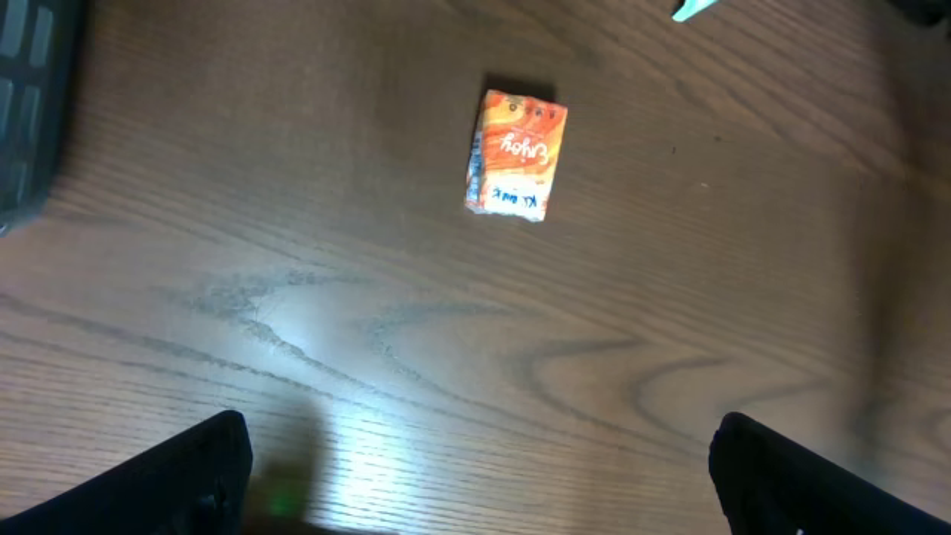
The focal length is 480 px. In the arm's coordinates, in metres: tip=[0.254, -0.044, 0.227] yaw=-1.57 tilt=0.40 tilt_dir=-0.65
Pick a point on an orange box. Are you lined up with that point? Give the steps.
Orange box: at (520, 128)
Going straight down, the gripper lands at: (389, 268)
Gap right in the picture ≈ 0.078 m
Gap up in the picture ≈ 0.090 m
Picture right, in the arm's axes = (cos(yaw), sin(yaw)) = (cos(-1.57), sin(-1.57)) = (0.001, -1.000)
Picture up, in the arm's axes = (-sin(yaw), cos(yaw)) = (1.000, 0.001)
Move = gap right × picture right + gap up × picture up = 0.078 × (0.001, -1.000) + 0.090 × (1.000, 0.001) = (0.090, -0.078) m
New position = tip + move = (0.254, -0.044) + (0.090, -0.078) = (0.344, -0.122) m
Distance to move = √(0.090² + (-0.078)²) = 0.119 m
Lined up (within 0.02 m)? 0.119 ≥ 0.02, so no
